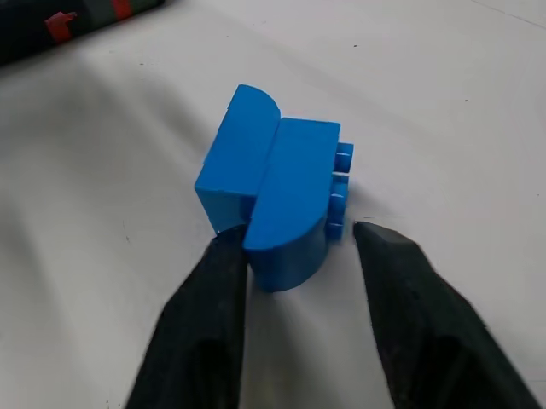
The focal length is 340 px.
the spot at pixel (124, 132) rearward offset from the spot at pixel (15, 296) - 44mm
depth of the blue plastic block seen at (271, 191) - 90mm
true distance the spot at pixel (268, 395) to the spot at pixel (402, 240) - 53mm
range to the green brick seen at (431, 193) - no green brick in this image
